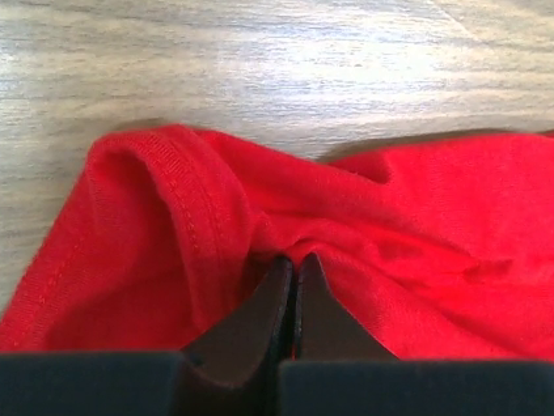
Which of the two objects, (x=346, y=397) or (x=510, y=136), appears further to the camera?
(x=510, y=136)

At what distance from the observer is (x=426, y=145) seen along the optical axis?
163mm

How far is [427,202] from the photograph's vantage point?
0.164 meters

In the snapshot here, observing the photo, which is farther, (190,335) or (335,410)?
(190,335)

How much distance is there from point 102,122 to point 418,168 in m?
0.094

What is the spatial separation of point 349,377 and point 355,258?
13.1cm

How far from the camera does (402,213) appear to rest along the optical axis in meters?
0.160

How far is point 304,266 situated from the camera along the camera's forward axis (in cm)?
13.2

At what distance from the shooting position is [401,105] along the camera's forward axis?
0.158m

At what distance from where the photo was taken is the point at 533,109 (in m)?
0.176

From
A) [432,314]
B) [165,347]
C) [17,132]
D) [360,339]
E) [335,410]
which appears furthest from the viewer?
[432,314]

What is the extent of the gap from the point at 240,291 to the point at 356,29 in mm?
82

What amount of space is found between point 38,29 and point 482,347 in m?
0.176

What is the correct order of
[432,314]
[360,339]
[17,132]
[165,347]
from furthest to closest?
[432,314] → [165,347] → [17,132] → [360,339]

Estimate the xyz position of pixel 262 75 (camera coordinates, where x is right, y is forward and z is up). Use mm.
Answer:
(-4, 141, 37)

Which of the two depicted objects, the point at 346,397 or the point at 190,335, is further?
the point at 190,335

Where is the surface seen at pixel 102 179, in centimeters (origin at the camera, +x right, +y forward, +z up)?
(-4.2, 12.8, 0.7)

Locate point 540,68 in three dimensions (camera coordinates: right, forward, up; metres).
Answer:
(0.093, 0.172, 0.049)

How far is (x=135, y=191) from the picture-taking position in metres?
0.133

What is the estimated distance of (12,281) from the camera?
0.137 m

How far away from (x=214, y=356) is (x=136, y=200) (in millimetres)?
66

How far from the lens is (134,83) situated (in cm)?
13.2

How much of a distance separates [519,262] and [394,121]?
0.080 metres
